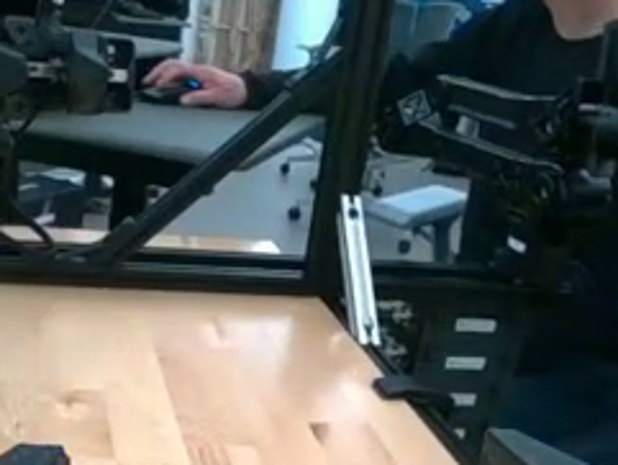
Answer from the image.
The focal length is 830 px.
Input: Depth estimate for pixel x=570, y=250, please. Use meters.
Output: 0.901 m
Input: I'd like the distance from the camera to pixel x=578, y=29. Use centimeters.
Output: 95.2 cm
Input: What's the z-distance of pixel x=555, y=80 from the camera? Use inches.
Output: 37.9 in
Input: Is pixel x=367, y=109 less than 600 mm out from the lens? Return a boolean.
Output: false
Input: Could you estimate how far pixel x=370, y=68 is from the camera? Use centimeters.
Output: 76.8 cm
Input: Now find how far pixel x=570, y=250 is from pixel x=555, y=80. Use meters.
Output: 0.192 m
